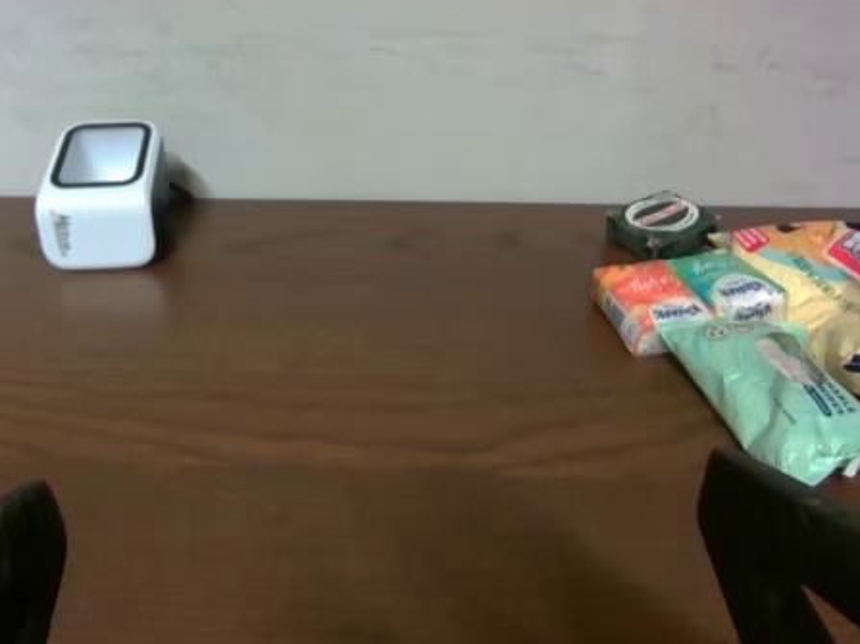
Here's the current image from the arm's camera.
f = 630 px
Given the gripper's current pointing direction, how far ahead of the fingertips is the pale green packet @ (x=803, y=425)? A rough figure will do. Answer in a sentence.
Ignoring sideways offset, the pale green packet @ (x=803, y=425) is ahead of the fingertips along the approach axis by 18 centimetres.
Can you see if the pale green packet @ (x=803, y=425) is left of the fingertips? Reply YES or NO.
NO
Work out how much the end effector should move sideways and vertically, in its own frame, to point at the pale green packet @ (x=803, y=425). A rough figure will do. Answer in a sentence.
In the tool frame, pointing the fingers straight at the pale green packet @ (x=803, y=425) calls for a shift of 21 centimetres to the right and 11 centimetres down.
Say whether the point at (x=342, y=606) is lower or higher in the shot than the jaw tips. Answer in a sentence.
The point at (x=342, y=606) is lower in the shot.
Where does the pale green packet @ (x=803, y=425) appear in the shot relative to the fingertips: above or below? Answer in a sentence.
The pale green packet @ (x=803, y=425) appears above the fingertips in the shot.
